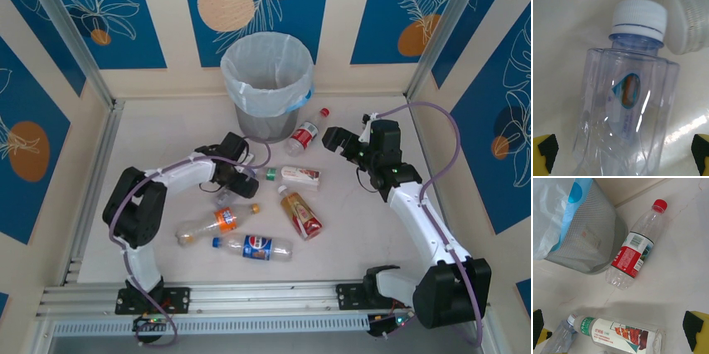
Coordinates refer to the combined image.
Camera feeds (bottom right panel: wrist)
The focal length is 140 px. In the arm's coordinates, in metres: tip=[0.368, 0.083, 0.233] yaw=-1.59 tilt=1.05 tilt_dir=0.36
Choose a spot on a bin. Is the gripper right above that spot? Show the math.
Bin: at (591, 242)
Where the gripper would land: (679, 331)
Error right in the picture ~ -0.124 m
Error up in the picture ~ 0.177 m
Picture right, in the arm's axes = (cos(yaw), sin(yaw)) = (cos(-1.59), sin(-1.59)) = (-0.019, -1.000)
Picture up, in the arm's axes = (-sin(yaw), cos(yaw)) = (1.000, -0.019)
Move = error right * picture right + error up * picture up = -0.124 * (-0.019, -1.000) + 0.177 * (1.000, -0.019) = (0.179, 0.121) m
New position = tip + move = (0.368, 0.083) + (0.179, 0.121) = (0.547, 0.204) m
Length of the move = sqrt(0.179**2 + 0.121**2) = 0.216 m
Lined up (within 0.02 m)? 0.216 >= 0.02, so no
